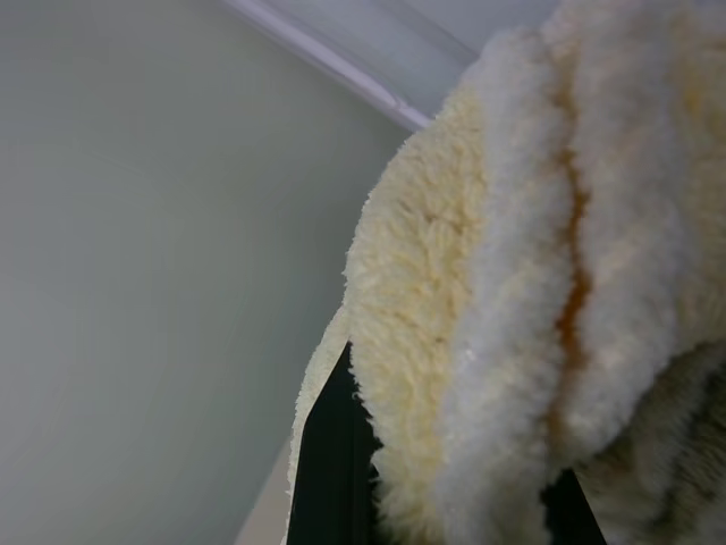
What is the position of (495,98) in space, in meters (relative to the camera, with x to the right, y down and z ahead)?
(0.020, -0.025, 0.063)

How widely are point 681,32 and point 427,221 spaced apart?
0.047m

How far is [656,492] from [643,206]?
0.050 m

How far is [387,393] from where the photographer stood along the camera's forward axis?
61 millimetres

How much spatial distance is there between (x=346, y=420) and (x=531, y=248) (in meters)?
0.034

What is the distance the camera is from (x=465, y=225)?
61 mm

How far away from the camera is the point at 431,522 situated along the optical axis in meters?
0.056

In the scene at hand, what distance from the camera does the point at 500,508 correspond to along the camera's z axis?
0.180ft

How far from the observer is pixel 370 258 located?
0.218ft

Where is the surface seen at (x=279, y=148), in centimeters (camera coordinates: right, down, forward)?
(-13.7, -22.4, 79.4)

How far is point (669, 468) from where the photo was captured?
0.074m

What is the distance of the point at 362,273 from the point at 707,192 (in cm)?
4.9

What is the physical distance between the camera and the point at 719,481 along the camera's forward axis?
0.074 m

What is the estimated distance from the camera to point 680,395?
71mm

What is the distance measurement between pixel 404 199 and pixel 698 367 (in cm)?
5.3

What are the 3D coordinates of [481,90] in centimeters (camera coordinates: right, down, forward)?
(1.8, -2.7, 6.6)

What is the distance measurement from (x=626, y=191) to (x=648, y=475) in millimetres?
49

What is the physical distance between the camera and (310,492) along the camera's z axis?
59mm
